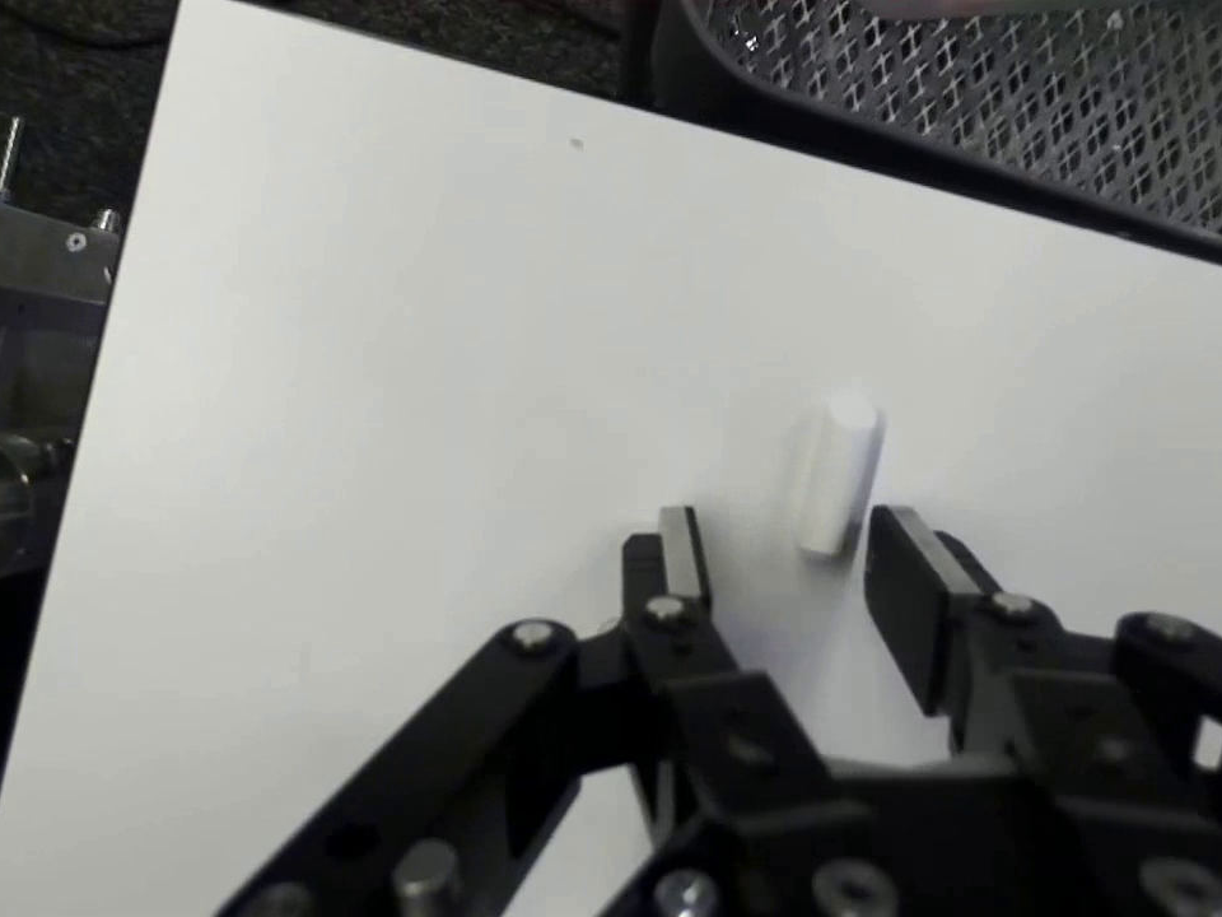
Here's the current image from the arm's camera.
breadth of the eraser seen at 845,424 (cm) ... 1.4
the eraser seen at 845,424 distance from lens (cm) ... 16.9
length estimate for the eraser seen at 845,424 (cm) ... 3.3
